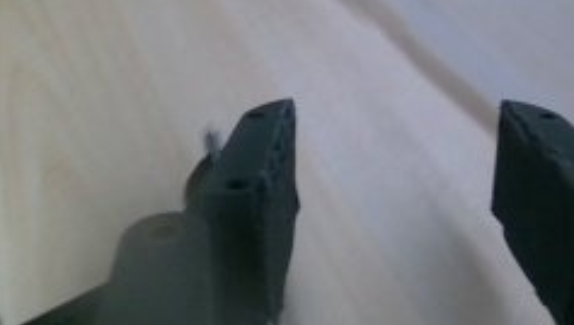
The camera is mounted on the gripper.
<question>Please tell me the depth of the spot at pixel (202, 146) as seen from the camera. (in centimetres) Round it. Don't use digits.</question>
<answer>sixteen centimetres</answer>
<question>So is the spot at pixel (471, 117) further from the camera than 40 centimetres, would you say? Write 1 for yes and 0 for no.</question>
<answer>0</answer>
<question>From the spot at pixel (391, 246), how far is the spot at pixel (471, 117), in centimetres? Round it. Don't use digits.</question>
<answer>four centimetres</answer>
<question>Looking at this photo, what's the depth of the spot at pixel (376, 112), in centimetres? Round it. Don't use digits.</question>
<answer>fifteen centimetres</answer>
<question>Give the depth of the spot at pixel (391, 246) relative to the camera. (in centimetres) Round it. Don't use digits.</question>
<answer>fourteen centimetres</answer>
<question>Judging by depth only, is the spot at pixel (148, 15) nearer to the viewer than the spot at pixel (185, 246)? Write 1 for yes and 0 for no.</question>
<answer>0</answer>
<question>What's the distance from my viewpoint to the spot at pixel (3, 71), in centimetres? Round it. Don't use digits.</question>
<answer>nineteen centimetres</answer>
